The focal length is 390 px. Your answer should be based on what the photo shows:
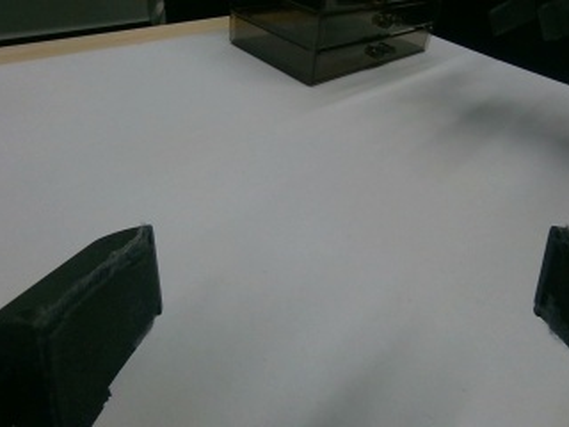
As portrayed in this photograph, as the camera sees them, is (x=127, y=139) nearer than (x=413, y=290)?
No

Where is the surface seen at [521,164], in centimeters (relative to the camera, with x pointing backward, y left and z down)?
(-32.4, -20.9, -4.3)

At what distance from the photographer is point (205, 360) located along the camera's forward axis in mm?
174

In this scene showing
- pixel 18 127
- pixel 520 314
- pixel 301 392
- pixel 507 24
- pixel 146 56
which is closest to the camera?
pixel 301 392

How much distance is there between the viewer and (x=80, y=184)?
25.2 cm

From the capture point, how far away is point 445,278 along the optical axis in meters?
0.222

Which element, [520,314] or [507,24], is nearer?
[520,314]

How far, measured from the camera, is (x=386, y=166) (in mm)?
301

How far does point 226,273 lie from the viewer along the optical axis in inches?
8.30

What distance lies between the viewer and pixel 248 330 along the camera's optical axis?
18.7 centimetres

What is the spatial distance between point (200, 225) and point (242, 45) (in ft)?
0.911

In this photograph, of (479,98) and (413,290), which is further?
(479,98)

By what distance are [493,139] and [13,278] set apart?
379 millimetres

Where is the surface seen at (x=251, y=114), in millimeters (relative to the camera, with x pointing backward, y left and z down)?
(-337, 28, -85)

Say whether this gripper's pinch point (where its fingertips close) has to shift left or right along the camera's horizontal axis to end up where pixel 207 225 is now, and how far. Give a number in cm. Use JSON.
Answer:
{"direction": "left", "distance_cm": 6.4}

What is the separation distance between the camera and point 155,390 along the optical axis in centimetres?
16.3

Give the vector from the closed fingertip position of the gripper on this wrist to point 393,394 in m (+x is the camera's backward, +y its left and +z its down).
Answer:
(-0.056, -0.031, 0.073)

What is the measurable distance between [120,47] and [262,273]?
0.321 meters

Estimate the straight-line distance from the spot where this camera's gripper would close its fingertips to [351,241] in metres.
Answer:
0.126

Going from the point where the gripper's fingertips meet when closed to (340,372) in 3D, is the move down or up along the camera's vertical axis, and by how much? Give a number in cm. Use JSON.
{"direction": "down", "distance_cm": 6.5}

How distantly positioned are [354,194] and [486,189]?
0.111m

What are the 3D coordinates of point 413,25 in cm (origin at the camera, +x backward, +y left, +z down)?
(-45.8, -15.7, -22.9)

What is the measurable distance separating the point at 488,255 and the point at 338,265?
101 mm

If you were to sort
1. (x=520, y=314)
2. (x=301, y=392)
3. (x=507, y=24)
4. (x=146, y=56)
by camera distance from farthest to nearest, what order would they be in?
(x=146, y=56) → (x=507, y=24) → (x=520, y=314) → (x=301, y=392)

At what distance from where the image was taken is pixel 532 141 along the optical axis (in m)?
0.357

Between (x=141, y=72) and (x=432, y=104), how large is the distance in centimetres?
29.0

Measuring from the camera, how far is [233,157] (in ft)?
0.946
